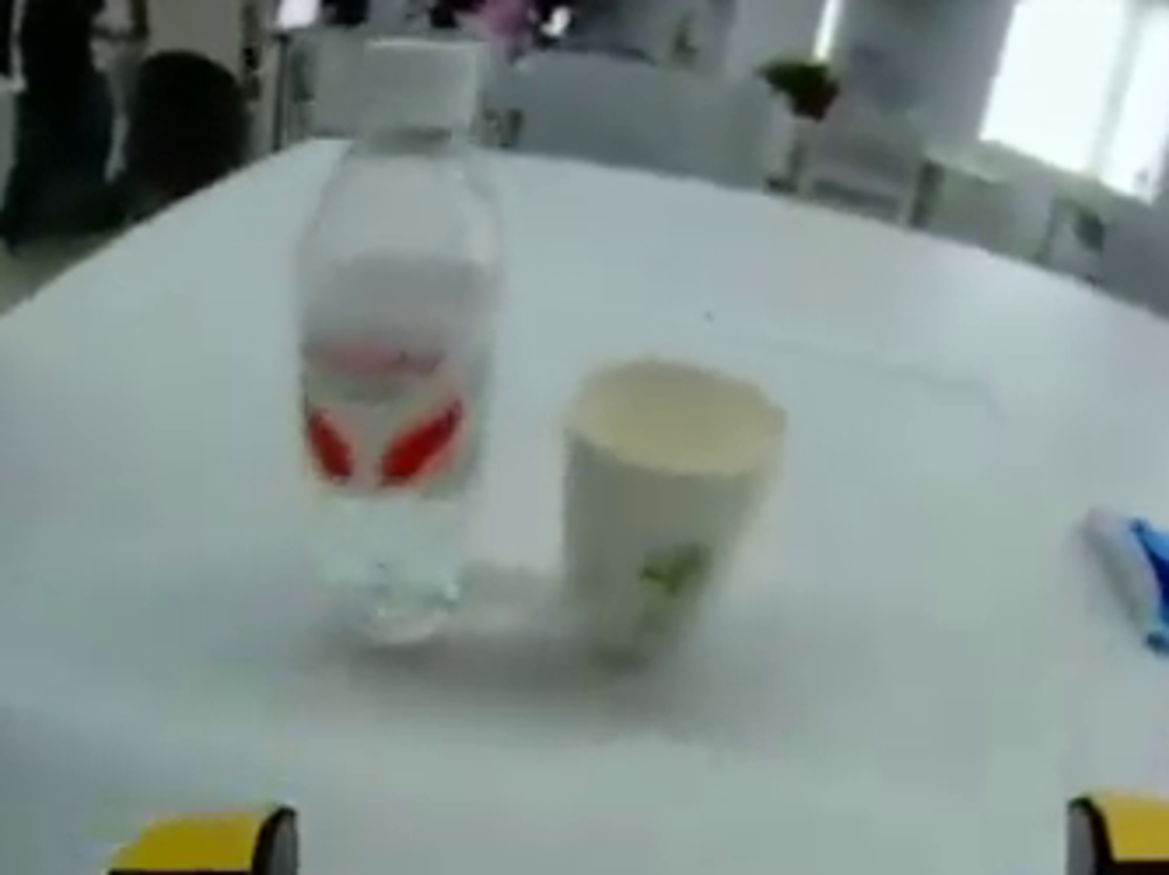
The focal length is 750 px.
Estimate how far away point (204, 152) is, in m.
2.012
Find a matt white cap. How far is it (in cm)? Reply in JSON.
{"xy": [421, 82], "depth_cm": 14.4}
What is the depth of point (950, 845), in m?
0.203
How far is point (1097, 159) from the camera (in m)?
2.851
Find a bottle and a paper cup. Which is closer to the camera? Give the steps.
Bottle: at (404, 239), depth ≈ 16.0 cm
Paper cup: at (645, 519), depth ≈ 20.5 cm
Comparison: 16.0 < 20.5
Closer to the camera: bottle
